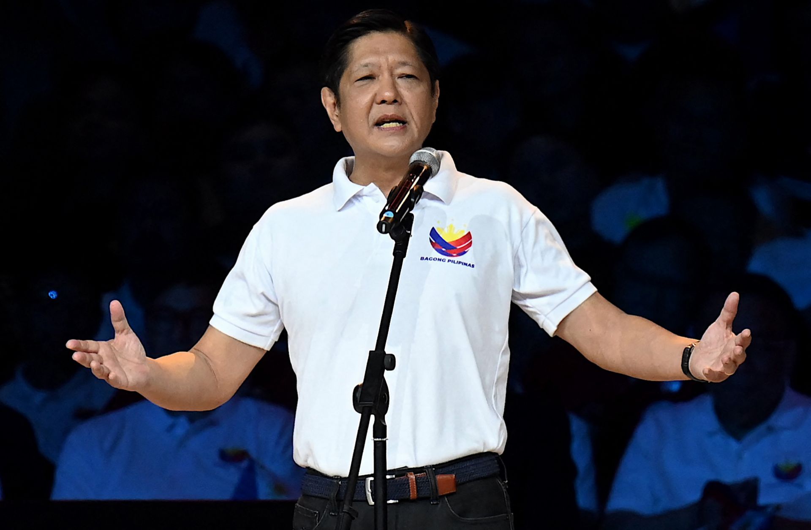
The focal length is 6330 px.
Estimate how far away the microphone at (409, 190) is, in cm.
906.6
